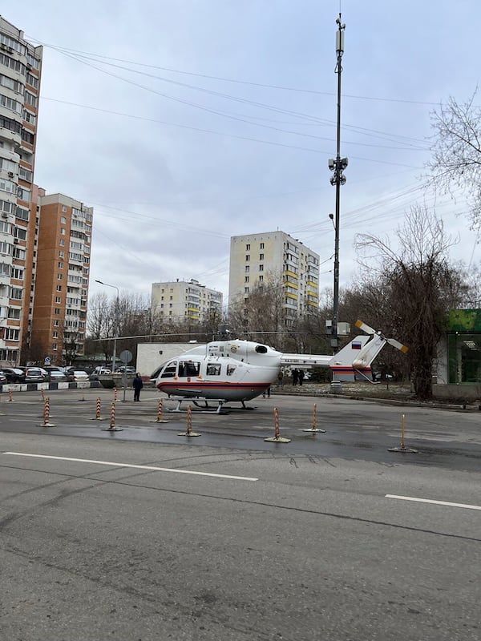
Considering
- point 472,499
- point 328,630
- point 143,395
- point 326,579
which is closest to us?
point 328,630

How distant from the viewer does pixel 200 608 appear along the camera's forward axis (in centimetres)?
345

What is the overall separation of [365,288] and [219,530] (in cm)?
4005

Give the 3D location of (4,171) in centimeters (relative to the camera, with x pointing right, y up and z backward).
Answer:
(-2741, 1736, -5522)

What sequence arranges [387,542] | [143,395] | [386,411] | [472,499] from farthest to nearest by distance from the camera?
[143,395]
[386,411]
[472,499]
[387,542]

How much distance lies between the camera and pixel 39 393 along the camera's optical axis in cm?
3534

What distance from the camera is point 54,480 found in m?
7.30

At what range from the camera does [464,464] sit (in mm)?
9219

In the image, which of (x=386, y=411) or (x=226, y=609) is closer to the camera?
(x=226, y=609)

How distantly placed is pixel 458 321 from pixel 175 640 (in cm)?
2800

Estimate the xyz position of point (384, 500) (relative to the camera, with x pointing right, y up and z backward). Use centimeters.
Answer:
(193, -241, -636)

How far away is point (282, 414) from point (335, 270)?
1358cm

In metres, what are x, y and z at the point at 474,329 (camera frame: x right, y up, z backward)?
(13.63, -0.54, -27.75)

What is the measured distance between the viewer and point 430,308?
2656 cm

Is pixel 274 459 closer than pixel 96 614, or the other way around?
pixel 96 614

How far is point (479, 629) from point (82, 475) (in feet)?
20.0

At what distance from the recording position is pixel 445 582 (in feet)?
12.8

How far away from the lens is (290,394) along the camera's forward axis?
34312 mm

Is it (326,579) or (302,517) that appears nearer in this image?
(326,579)

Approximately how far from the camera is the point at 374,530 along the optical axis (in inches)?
202

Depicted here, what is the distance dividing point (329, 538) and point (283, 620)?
1.70 m

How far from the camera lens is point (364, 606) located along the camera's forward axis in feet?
11.4

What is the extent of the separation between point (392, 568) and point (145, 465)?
17.8 ft
